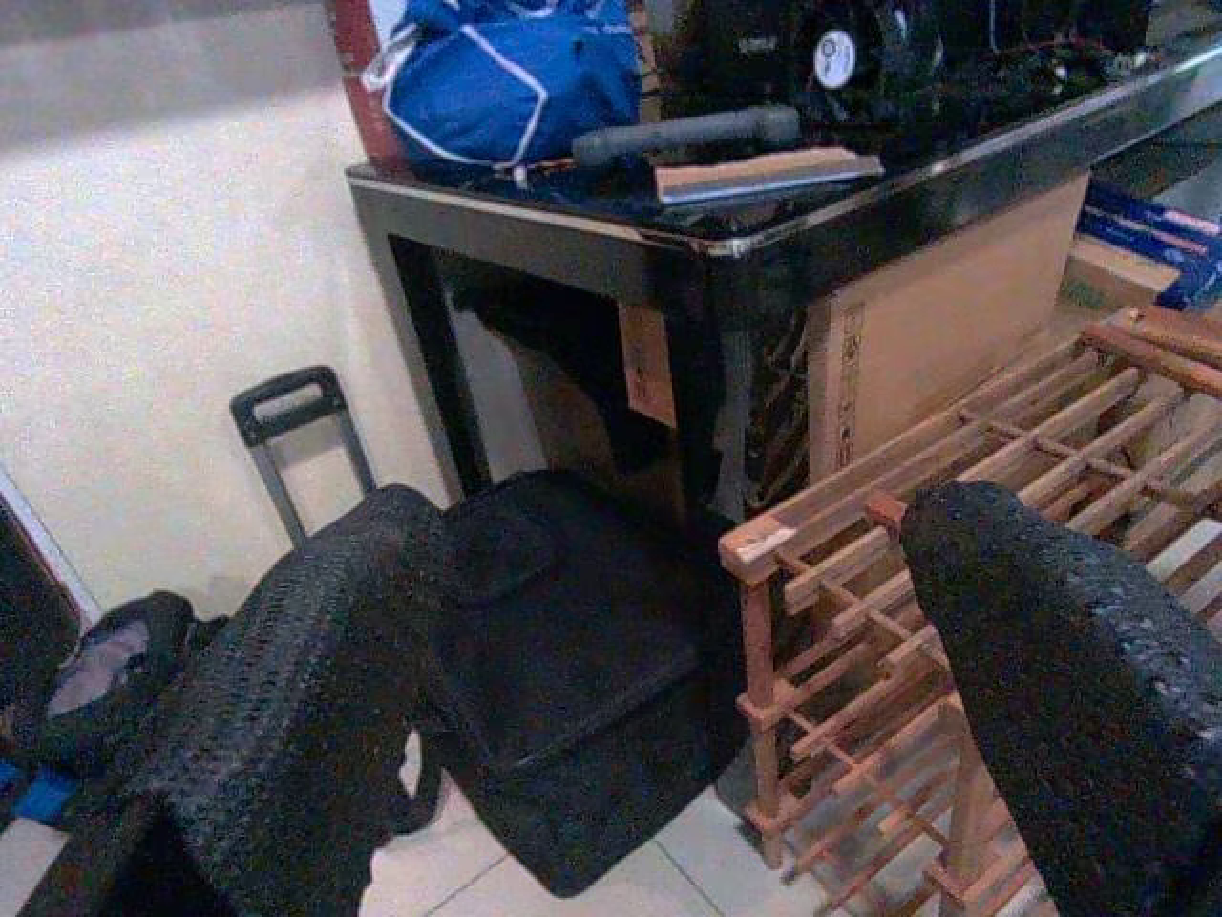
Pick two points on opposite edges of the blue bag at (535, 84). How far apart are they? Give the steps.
Physical size ≈ 28.4 cm
Opposite edges: (365, 84), (638, 84)
Apparent size = 638 − 365 = 273 px
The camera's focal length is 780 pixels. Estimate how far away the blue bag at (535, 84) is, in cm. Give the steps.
Distance from the camera = focal length × physical size / apparent size = 780 × 28.4 / 273 = 81.1 cm
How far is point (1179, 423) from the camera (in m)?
0.669
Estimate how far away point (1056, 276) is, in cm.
85.3
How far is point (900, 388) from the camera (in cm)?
72.3
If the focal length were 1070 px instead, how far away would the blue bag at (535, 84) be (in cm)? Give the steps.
Distance from the camera = focal length × physical size / apparent size = 1070 × 28.4 / 273 = 111.3 cm
